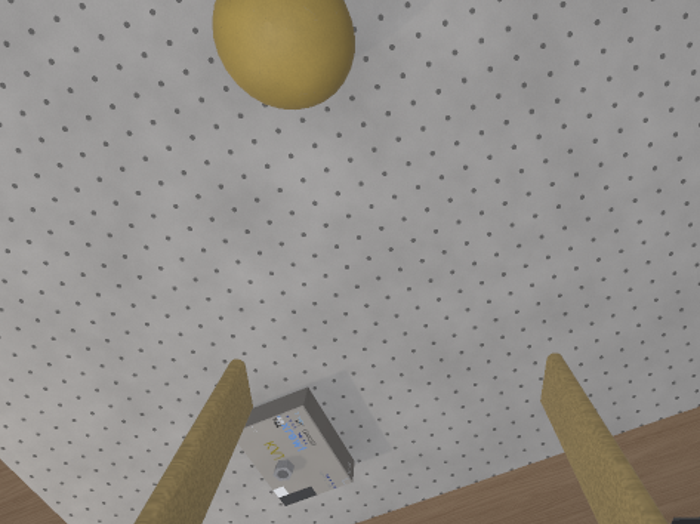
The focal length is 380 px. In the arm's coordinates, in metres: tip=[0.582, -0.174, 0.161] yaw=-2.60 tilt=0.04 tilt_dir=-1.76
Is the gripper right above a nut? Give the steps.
Nut: pixel (283, 469)
Where the gripper would land: (388, 223)
Gap right in the picture ~ -0.083 m
Gap up in the picture ~ -0.183 m
Picture right, in the arm's axes = (cos(yaw), sin(yaw)) = (cos(-2.60), sin(-2.60)) = (-0.857, -0.516)
Picture up, in the arm's axes = (-sin(yaw), cos(yaw)) = (0.516, -0.857)
Move = gap right * picture right + gap up * picture up = -0.083 * (-0.857, -0.516) + (-0.183) * (0.516, -0.857) = (-0.023, 0.200) m
Goal = tip + move = (0.582, -0.174) + (-0.023, 0.200) = (0.559, 0.026) m
Distance to move = sqrt((-0.023)**2 + 0.200**2) = 0.201 m
Lined up (within 0.02 m)? 0.201 >= 0.02, so no
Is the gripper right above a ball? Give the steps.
Ball: pixel (283, 33)
Where the gripper would land: (388, 223)
Gap right in the picture ~ -0.042 m
Gap up in the picture ~ 0.105 m
Picture right, in the arm's axes = (cos(yaw), sin(yaw)) = (cos(-2.60), sin(-2.60)) = (-0.857, -0.516)
Picture up, in the arm's axes = (-sin(yaw), cos(yaw)) = (0.516, -0.857)
Move = gap right * picture right + gap up * picture up = -0.042 * (-0.857, -0.516) + 0.105 * (0.516, -0.857) = (0.090, -0.068) m
Goal = tip + move = (0.582, -0.174) + (0.090, -0.068) = (0.672, -0.242) m
Distance to move = sqrt(0.090**2 + (-0.068)**2) = 0.113 m
Lined up (within 0.02 m)? 0.113 >= 0.02, so no
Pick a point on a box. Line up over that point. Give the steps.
Box: pixel (298, 443)
Where the gripper would land: (388, 223)
Gap right in the picture ~ -0.072 m
Gap up in the picture ~ -0.166 m
Picture right, in the arm's axes = (cos(yaw), sin(yaw)) = (cos(-2.60), sin(-2.60)) = (-0.857, -0.516)
Picture up, in the arm's axes = (-sin(yaw), cos(yaw)) = (0.516, -0.857)
Move = gap right * picture right + gap up * picture up = -0.072 * (-0.857, -0.516) + (-0.166) * (0.516, -0.857) = (-0.024, 0.179) m
Goal = tip + move = (0.582, -0.174) + (-0.024, 0.179) = (0.558, 0.005) m
Distance to move = sqrt((-0.024)**2 + 0.179**2) = 0.181 m
Lined up already (within 0.02 m)? 0.181 >= 0.02, so no
